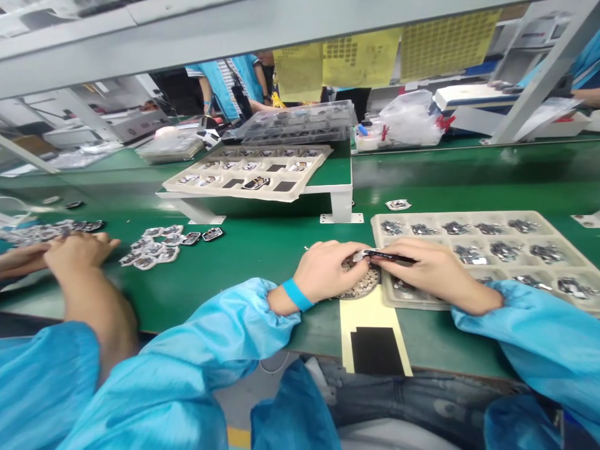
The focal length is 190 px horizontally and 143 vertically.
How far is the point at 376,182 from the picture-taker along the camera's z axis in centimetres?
78.9

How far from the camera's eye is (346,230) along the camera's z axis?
491 millimetres

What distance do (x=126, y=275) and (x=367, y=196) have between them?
843 mm

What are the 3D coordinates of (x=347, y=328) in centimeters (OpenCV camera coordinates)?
(7.1, 20.2, 28.5)

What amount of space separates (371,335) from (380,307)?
0.051 metres

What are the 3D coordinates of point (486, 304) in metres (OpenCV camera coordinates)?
(0.217, 0.122, 0.212)

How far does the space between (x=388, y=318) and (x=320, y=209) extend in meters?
0.327

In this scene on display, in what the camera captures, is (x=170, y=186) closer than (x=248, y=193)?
No

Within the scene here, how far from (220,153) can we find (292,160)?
22.4cm

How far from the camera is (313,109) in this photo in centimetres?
54.2

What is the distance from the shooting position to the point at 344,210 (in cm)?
39.2

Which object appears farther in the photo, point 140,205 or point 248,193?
point 140,205

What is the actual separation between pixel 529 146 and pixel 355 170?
54.8 cm

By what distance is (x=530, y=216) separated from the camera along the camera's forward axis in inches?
13.47

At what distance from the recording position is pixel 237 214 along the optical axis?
53.6cm

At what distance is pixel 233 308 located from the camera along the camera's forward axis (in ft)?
0.875

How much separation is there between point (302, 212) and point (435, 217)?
0.973ft

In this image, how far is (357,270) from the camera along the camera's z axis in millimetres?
273

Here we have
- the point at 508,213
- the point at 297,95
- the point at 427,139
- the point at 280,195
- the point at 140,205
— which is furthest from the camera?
the point at 140,205

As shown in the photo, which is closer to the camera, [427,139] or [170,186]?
[170,186]

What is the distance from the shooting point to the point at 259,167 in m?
0.409

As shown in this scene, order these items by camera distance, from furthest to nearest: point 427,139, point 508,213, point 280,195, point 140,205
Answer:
point 140,205, point 427,139, point 508,213, point 280,195

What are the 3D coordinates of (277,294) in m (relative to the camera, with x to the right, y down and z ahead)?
(-0.030, 0.131, 0.280)
